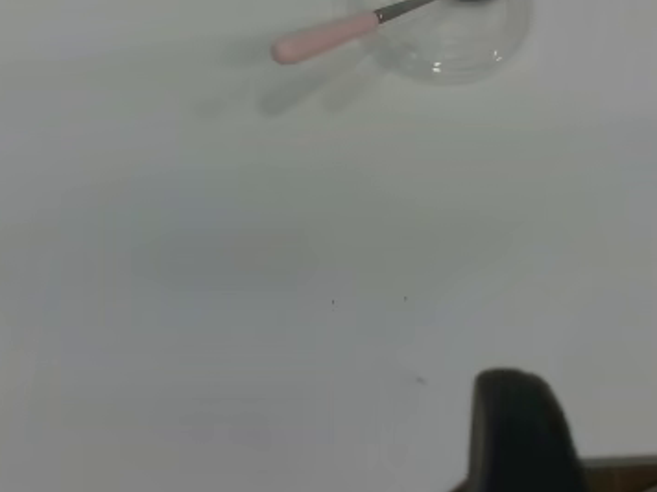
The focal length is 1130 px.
Q: Tell me how far into the scene pixel (161, 124) sits, measured from the camera.
A: 514 mm
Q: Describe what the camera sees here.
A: A mostly empty, pale surface fills the view, with a few tiny dark specks on it. At the top is part of a clear, round dish, with a pink-handled utensil resting against it. A blurry black shape, probably a gripper finger, pokes in at the lower right, near a strip of brown at the edge.
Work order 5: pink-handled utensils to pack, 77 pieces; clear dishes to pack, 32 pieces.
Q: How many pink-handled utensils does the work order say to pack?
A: The work order says to pack 77 pink-handled utensils.
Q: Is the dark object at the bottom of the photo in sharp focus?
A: No, it's blurry.
Q: camera to pixel (194, 56) distance pls
A: 530 mm
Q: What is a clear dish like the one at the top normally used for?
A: It's normally used to hold food or other small items.
Q: Report the depth value at pixel (187, 93).
A: 522 mm
Q: From the camera, how far is the point near (390, 13)?
A: 544 mm
